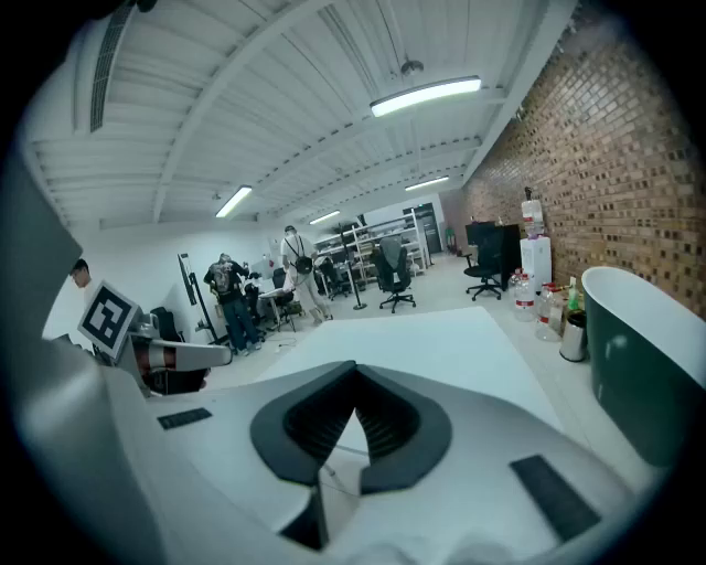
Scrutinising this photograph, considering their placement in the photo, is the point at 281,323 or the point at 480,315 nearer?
the point at 480,315

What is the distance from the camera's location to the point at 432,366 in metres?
0.388

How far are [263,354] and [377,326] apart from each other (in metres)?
2.318

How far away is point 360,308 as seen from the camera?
3232 millimetres

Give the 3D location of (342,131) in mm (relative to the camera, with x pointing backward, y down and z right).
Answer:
(-1870, -2098, -184)

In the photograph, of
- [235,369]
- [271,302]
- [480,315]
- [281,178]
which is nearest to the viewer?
[480,315]

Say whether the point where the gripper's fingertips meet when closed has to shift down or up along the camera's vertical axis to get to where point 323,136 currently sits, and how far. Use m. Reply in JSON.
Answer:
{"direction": "up", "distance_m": 2.126}

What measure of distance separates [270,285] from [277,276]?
356 mm

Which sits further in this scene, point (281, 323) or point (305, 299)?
point (281, 323)

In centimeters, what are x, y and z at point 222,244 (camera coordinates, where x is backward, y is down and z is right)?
(-317.0, -83.4, -306.5)

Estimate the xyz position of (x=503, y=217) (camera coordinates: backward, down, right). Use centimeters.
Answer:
(-227.2, -112.1, 264.2)

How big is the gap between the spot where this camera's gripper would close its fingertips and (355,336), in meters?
0.591

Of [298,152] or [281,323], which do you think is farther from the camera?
[281,323]

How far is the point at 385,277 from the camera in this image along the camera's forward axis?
2.570m

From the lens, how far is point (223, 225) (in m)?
3.218

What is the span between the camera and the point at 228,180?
2.184 metres

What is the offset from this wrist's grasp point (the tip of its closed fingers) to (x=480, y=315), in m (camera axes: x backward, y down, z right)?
(-0.429, 0.078, 0.480)

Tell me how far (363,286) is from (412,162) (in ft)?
11.036

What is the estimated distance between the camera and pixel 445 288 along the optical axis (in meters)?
2.999

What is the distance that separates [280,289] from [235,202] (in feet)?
5.979

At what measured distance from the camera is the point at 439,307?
2.321m

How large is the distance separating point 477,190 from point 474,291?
2.544 meters

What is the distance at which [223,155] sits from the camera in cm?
157.1

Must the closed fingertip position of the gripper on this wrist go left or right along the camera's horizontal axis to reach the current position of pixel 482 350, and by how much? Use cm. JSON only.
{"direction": "right", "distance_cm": 35.7}

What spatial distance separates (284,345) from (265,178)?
297.6 cm

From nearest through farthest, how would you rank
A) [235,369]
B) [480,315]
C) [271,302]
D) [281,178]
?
1. [480,315]
2. [235,369]
3. [281,178]
4. [271,302]

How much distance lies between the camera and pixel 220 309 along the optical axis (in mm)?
2354
